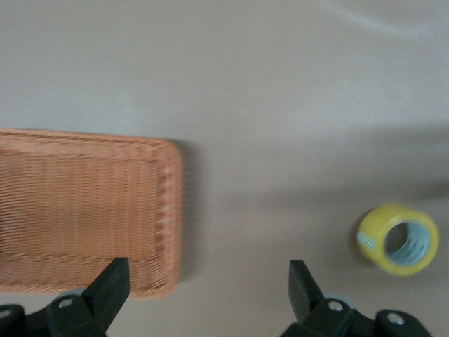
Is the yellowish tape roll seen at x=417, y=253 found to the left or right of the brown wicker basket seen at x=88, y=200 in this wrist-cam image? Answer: right
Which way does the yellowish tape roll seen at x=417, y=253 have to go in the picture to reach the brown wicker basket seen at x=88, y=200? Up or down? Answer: up
